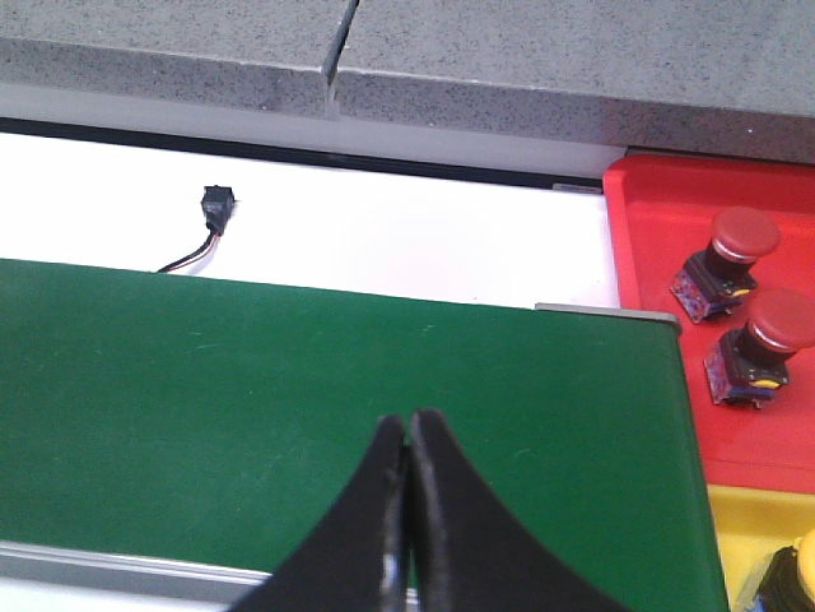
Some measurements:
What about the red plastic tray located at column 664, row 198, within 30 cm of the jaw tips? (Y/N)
N
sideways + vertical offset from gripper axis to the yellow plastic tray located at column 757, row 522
right 18.0 cm, down 15.8 cm
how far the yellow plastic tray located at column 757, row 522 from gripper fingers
29.4 cm
